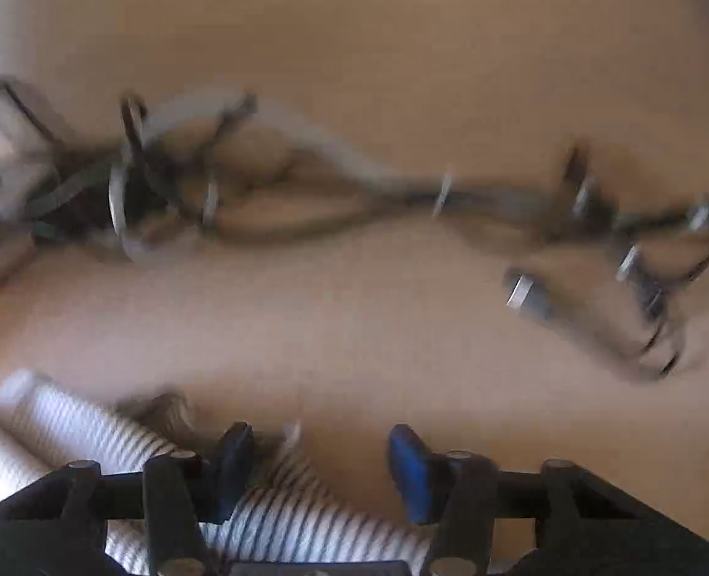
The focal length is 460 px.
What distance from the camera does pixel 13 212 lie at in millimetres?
302

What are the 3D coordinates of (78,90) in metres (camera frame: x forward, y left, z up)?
(0.277, 0.201, 0.153)

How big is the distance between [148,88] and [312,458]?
257mm

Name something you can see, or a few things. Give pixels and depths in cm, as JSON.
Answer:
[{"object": "striped garment", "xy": [287, 512], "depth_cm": 10.4}]

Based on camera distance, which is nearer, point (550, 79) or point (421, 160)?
point (550, 79)

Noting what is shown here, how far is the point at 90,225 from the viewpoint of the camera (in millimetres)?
264

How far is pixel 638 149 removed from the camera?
22.8 cm

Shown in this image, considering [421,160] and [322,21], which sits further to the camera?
[421,160]

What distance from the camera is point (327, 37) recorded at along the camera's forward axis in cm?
23.1

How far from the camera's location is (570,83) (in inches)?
8.52

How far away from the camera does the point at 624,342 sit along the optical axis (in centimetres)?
19.3

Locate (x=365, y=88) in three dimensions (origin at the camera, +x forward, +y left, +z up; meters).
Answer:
(0.247, -0.007, 0.114)

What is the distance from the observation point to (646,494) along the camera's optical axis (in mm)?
142

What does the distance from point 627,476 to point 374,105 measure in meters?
0.227

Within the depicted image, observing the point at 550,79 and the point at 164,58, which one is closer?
the point at 550,79

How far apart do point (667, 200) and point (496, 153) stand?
0.115 m

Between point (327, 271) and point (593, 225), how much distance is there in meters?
0.152

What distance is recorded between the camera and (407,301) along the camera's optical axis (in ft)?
0.728
